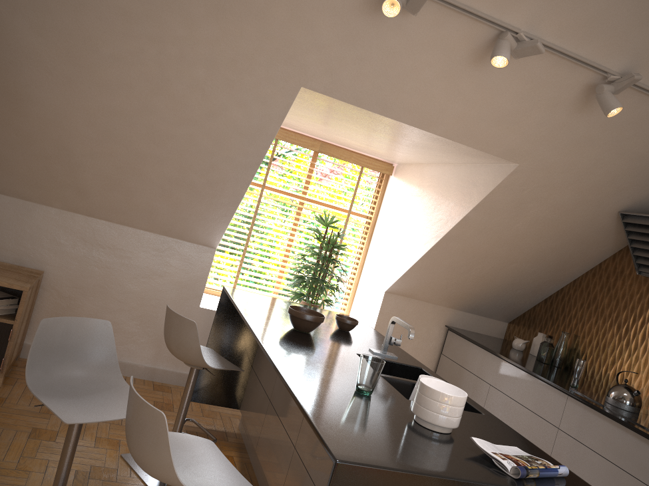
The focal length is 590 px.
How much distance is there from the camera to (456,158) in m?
4.10

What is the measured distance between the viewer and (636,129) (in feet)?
11.0

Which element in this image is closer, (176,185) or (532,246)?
(176,185)

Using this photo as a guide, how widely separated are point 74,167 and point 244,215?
161 centimetres

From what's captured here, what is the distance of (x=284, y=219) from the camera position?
519 centimetres

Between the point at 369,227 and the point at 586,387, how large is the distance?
7.42 feet

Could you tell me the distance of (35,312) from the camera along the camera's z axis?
165 inches

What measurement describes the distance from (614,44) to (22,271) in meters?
3.81

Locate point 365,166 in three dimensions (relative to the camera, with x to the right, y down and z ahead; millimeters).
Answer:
(368, -694, 5317)

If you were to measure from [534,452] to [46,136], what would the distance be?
3.13m

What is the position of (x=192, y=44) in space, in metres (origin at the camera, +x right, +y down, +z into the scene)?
(-0.68, -1.01, 2.97)

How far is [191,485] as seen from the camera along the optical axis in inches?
73.7

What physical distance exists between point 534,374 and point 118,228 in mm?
3073

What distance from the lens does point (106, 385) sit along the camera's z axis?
96.9 inches

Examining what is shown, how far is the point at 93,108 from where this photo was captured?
335 cm

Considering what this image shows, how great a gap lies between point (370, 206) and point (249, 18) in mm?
2917

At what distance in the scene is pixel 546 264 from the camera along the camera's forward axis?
4.55m

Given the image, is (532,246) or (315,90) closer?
(315,90)

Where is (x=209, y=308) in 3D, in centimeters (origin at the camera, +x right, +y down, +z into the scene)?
(-89, 50, 458)

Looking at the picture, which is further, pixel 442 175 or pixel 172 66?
pixel 442 175

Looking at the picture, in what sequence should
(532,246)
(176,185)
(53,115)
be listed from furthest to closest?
(532,246), (176,185), (53,115)

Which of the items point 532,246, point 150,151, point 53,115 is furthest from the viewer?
point 532,246

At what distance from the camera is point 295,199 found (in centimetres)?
521
